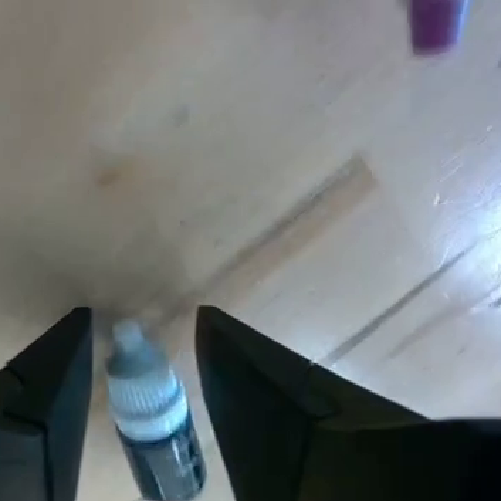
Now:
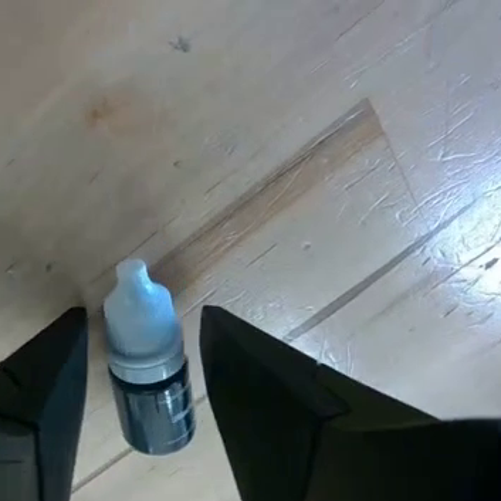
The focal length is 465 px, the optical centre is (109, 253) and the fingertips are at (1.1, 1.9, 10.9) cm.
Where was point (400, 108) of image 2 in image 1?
[392, 162]
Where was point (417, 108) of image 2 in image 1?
[409, 161]
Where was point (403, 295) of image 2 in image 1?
[413, 336]
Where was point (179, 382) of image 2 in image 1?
[184, 434]
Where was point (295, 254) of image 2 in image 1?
[302, 300]
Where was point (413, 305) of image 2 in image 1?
[425, 345]
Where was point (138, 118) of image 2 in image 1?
[143, 181]
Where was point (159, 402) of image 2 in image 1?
[167, 456]
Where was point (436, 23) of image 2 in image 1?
[419, 85]
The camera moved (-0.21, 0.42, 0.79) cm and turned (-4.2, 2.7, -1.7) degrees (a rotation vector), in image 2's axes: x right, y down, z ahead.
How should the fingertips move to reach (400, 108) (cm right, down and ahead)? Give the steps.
In image 1: (392, 162)
Lens distortion: small
With the camera's turn undone = (392, 162) rotated by (4.2, -2.7, 1.7) degrees = (370, 137)
Parallax in x = 370 - 400 = -30 px
Pixels from centre = 370 - 109 = 261 px
Depth = (focal length * move right - pixels from centre * move ahead) / parallax = (465 * (-0.21) - 261 * 0.79) / (-30) = (-97.65 - 206.19) / (-30) = -303.84 / (-30) = 10.1 cm
Right of the camera = (x - centre x) * depth / focal length = (400 - 109) * 10.1 / 465 = 6.3 cm
Down from the camera = (y - centre y) * depth / focal length = (108 - 253) * 10.1 / 465 = -3.1 cm
From the fingertips = (right, down, depth) - fingertips = (6.3, -3.1, 10.1) - (1.1, 1.9, 10.9) = (5.2, -5.0, -0.8) cm
Between the fingers? no
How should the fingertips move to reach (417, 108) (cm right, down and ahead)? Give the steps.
In image 1: (409, 161)
Lens distortion: small
With the camera's turn undone = (409, 161) rotated by (4.2, -2.7, 1.7) degrees = (386, 137)
Parallax in x = 386 - 417 = -31 px
Pixels from centre = 386 - 109 = 277 px
Depth = (focal length * move right - pixels from centre * move ahead) / parallax = (465 * (-0.21) - 277 * 0.79) / (-31) = (-97.65 - 218.83) / (-31) = -316.48 / (-31) = 10.2 cm
Right of the camera = (x - centre x) * depth / focal length = (417 - 109) * 10.2 / 465 = 6.8 cm
Down from the camera = (y - centre y) * depth / focal length = (108 - 253) * 10.2 / 465 = -3.2 cm
From the fingertips = (right, down, depth) - fingertips = (6.8, -3.2, 10.2) - (1.1, 1.9, 10.9) = (5.7, -5.1, -0.7) cm
Between the fingers? no
